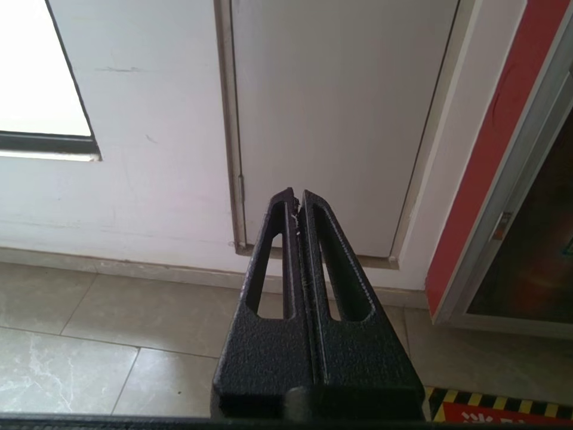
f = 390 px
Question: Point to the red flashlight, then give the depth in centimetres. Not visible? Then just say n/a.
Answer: n/a

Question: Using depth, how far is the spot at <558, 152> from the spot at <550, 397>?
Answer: ~80.8 centimetres

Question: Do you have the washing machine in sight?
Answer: no

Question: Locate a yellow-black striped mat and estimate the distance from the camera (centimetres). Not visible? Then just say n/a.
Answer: <537, 406>, 117.7 centimetres

